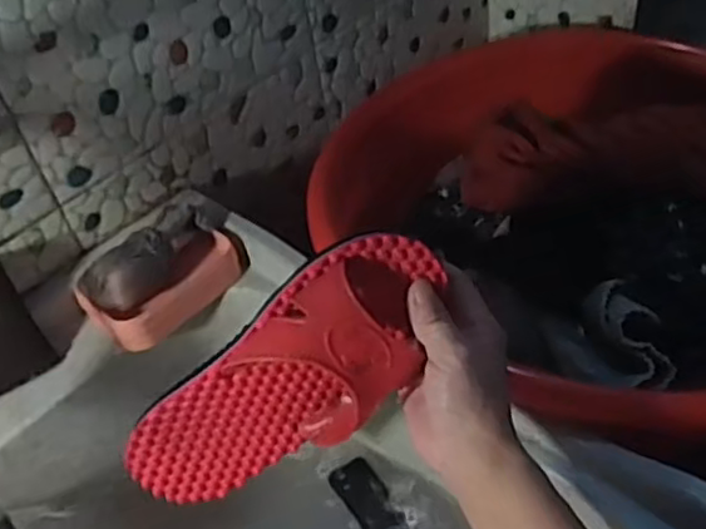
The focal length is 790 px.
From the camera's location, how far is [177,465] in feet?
1.848

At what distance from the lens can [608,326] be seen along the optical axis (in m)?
0.600

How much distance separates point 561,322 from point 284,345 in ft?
0.898

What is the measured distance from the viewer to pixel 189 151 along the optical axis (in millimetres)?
764

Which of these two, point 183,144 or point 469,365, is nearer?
point 469,365

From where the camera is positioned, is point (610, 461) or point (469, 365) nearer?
point (469, 365)

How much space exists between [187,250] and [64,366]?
0.451ft

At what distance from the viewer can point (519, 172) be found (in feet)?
2.235

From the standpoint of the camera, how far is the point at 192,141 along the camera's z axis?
76.2 cm

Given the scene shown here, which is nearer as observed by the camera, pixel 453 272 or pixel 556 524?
pixel 556 524

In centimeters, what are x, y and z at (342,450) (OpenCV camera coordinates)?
(-0.8, 17.0, 72.0)

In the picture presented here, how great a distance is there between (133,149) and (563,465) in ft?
1.479

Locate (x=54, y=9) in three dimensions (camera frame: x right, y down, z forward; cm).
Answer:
(-21.6, -18.6, 61.4)

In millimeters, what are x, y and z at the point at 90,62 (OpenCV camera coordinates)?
(-203, -158, 654)

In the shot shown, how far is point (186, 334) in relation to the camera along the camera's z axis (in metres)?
0.698

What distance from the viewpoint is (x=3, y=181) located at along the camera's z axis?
0.642 m

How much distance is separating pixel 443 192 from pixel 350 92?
18.8cm

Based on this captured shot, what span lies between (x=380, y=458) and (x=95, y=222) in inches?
12.73

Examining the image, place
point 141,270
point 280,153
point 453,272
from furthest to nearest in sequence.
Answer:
1. point 280,153
2. point 141,270
3. point 453,272

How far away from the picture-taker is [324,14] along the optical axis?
0.814m

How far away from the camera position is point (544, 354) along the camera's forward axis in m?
0.645

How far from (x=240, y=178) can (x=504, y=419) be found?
0.451 m

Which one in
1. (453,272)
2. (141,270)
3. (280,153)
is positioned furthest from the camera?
(280,153)
